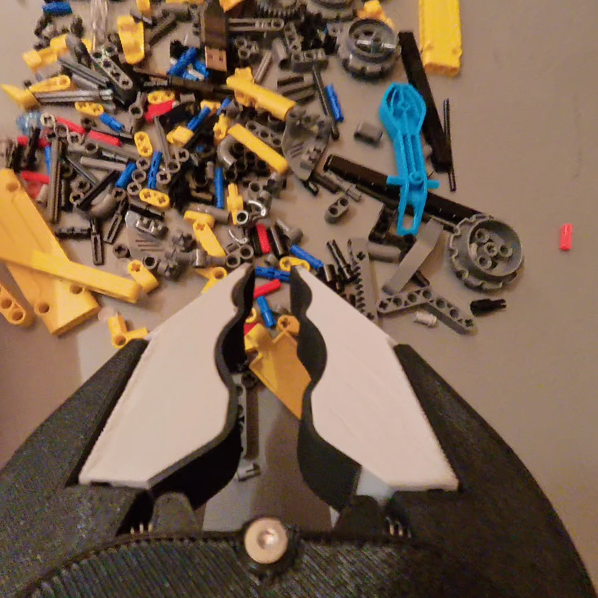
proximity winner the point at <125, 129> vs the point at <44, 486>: The point at <44, 486>
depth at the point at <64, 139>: 0.187 metres
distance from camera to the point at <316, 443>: 0.070 metres
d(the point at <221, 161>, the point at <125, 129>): 0.055 metres
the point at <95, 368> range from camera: 0.158 metres
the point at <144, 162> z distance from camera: 0.191 metres
